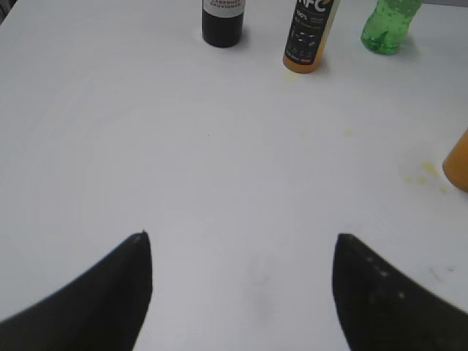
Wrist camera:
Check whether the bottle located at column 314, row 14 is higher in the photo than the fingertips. Yes.
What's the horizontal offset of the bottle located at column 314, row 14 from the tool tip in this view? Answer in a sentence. Measured sideways from the fingers, the position of the bottle located at column 314, row 14 is 3.6in to the right.
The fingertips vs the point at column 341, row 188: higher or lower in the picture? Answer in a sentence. The fingertips are lower in the picture.
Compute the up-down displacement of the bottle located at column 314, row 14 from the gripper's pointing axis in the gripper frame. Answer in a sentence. The vertical component of the bottle located at column 314, row 14's offset from the gripper axis, in the wrist image, is 3.5in up.
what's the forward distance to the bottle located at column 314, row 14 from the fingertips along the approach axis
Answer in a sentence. The bottle located at column 314, row 14 lies ahead of the gripper tips, along the gripper axis, by 15.2in.
